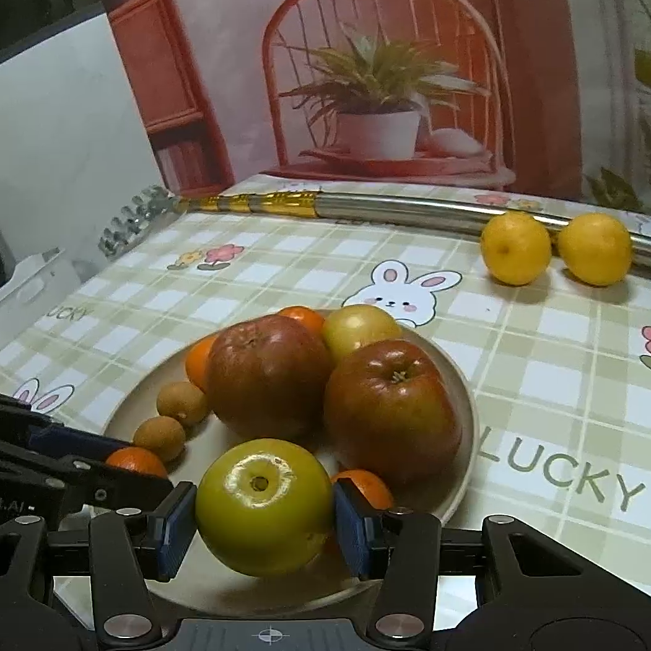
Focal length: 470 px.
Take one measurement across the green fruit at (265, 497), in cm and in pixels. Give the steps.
True span ≈ 4.3 cm
Endpoints: (265, 438), (265, 578)
Apparent span = 578 − 438 = 140 px
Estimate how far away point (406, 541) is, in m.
0.084
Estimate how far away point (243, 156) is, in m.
0.845
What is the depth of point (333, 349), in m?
0.242
